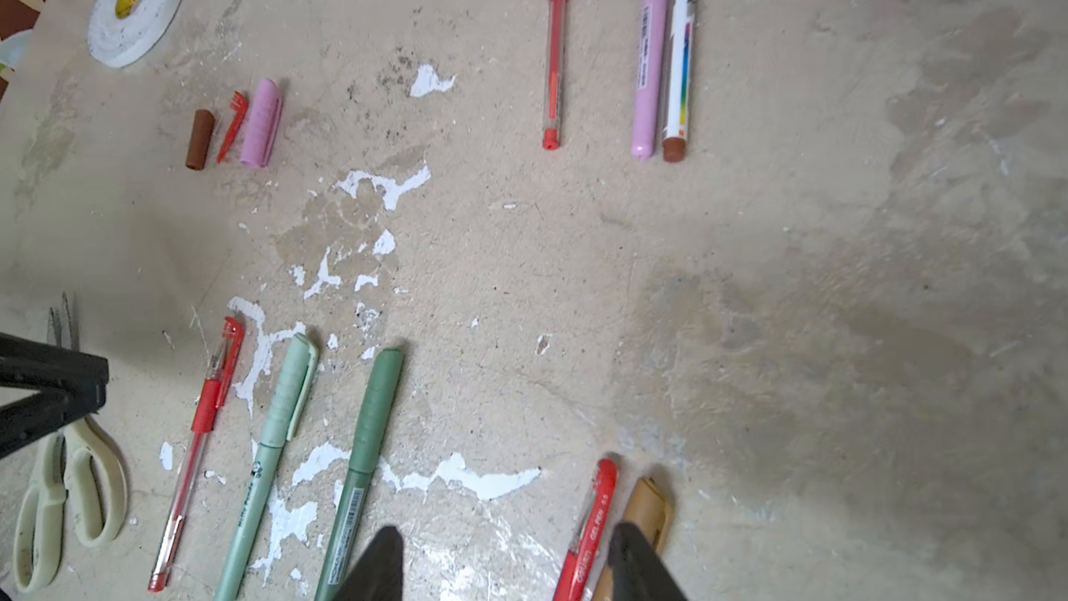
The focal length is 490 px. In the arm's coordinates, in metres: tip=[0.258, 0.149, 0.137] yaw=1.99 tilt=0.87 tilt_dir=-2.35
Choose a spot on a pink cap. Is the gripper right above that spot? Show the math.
Pink cap: pixel (261, 123)
Where the gripper would land: (609, 501)
Gap right in the image: about -0.215 m
Gap up in the image: about 0.215 m
Image right, in the arm's axes = (cos(yaw), sin(yaw)) = (cos(1.99), sin(1.99)) = (-0.407, 0.913)
Image up, in the arm's axes = (-sin(yaw), cos(yaw)) = (-0.913, -0.407)
Move = gap right * image right + gap up * image up = -0.215 * (-0.407, 0.913) + 0.215 * (-0.913, -0.407) = (-0.109, -0.284) m
Goal = tip + move = (0.258, 0.149) + (-0.109, -0.284) = (0.149, -0.135) m
Length of the move = sqrt((-0.109)^2 + (-0.284)^2) = 0.304 m
Lined up (within 0.02 m)? 0.304 >= 0.02, so no
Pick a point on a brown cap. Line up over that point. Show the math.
Brown cap: pixel (199, 138)
Where the gripper would land: (609, 501)
Gap right in the image: about -0.282 m
Gap up in the image: about 0.224 m
Image right, in the arm's axes = (cos(yaw), sin(yaw)) = (cos(1.99), sin(1.99)) = (-0.407, 0.913)
Image up, in the arm's axes = (-sin(yaw), cos(yaw)) = (-0.913, -0.407)
Move = gap right * image right + gap up * image up = -0.282 * (-0.407, 0.913) + 0.224 * (-0.913, -0.407) = (-0.090, -0.349) m
Goal = tip + move = (0.258, 0.149) + (-0.090, -0.349) = (0.168, -0.200) m
Length of the move = sqrt((-0.090)^2 + (-0.349)^2) = 0.360 m
Lined up already (within 0.02 m)? 0.360 >= 0.02, so no
